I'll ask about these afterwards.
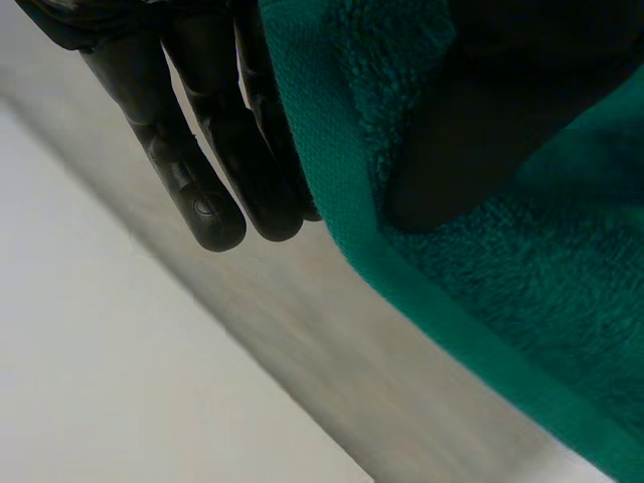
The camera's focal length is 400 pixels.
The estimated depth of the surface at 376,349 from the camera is 582 mm.
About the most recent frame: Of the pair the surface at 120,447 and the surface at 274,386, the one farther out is the surface at 274,386.
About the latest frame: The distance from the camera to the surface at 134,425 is 490 mm.
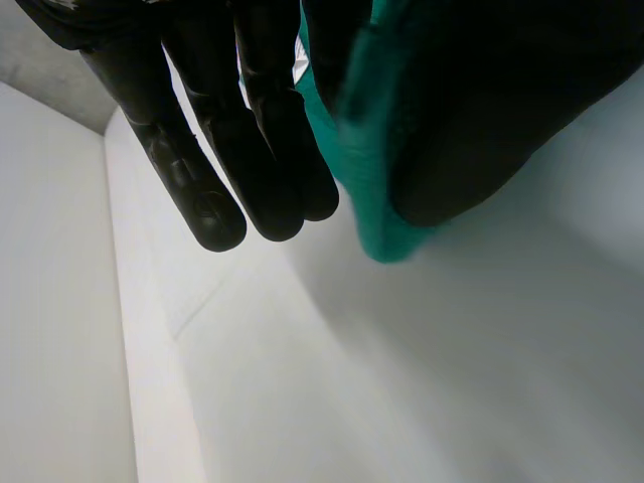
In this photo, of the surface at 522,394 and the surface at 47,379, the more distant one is the surface at 47,379.
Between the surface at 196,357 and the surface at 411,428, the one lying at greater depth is the surface at 196,357.
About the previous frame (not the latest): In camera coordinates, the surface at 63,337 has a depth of 513 mm.
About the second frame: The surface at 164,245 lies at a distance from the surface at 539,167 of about 319 mm.
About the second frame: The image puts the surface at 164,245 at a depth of 367 mm.
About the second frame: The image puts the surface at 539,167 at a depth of 147 mm.
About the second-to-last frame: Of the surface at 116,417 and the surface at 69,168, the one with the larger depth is the surface at 69,168.
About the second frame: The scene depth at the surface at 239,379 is 233 mm.
